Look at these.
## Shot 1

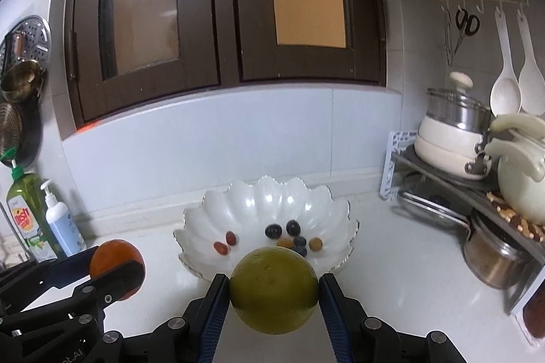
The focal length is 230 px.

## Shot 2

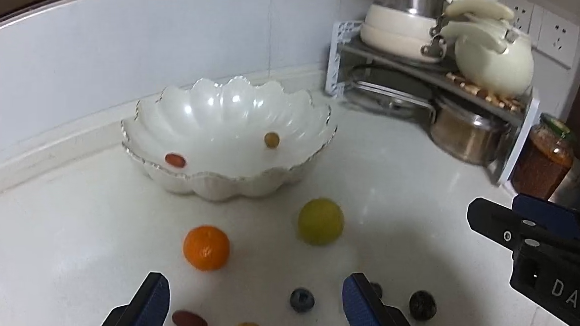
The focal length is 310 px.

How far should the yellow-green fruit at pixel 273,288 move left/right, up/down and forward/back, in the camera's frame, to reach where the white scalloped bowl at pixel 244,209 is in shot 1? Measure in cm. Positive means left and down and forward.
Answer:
(5.9, -4.5, 35.8)
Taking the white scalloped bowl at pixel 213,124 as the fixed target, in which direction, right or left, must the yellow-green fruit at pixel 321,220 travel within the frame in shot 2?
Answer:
left
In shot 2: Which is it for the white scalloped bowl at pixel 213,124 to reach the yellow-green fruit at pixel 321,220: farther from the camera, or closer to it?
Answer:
closer
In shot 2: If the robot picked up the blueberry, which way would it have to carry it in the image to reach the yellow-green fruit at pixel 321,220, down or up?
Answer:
up
